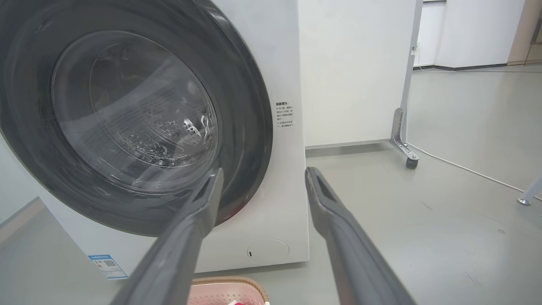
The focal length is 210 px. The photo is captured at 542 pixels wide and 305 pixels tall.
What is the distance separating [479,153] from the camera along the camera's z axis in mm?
1024

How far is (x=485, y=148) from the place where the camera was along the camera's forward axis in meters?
1.049

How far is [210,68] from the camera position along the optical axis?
1.084ft

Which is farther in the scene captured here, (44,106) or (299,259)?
(299,259)

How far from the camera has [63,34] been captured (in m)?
0.295

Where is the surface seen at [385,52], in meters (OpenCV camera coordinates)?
(0.500, -0.506, 0.901)

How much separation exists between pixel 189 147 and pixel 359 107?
87.0cm

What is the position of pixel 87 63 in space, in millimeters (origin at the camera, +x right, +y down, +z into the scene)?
(-313, -179, 345)

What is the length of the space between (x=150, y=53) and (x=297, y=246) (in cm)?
52.7

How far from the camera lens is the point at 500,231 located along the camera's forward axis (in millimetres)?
630

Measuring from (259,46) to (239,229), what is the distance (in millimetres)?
394

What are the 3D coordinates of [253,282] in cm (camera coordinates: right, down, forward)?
(-3.7, 23.9, 43.7)

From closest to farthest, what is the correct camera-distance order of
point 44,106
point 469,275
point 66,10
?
point 66,10 → point 44,106 → point 469,275

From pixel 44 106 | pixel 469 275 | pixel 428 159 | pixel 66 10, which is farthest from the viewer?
pixel 428 159

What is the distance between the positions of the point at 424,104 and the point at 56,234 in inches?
99.26

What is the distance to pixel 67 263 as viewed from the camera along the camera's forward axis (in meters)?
0.725

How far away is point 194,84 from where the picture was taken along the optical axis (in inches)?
14.20

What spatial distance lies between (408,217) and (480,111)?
1412 millimetres

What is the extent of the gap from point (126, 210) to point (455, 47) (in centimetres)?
347.7

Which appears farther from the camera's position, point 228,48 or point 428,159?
point 428,159

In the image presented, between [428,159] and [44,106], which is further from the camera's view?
[428,159]

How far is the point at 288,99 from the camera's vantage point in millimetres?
375

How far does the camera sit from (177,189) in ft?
1.443
